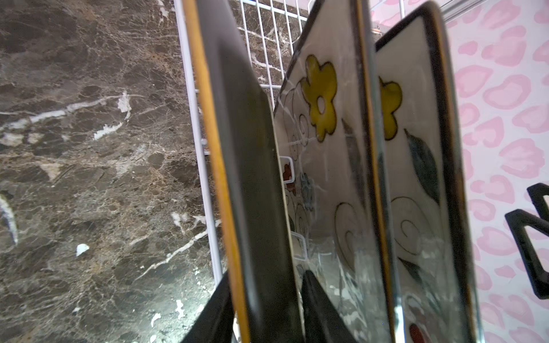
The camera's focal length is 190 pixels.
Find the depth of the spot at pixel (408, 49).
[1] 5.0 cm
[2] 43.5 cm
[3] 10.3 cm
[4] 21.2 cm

3

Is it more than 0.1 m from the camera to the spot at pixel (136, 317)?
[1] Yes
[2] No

1

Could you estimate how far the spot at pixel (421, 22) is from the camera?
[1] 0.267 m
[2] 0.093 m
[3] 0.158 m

2

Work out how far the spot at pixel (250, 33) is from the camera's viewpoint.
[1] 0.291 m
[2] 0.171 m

1

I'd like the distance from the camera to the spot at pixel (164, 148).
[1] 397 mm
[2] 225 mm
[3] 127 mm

2

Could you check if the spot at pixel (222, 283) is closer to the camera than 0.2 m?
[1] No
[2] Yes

2

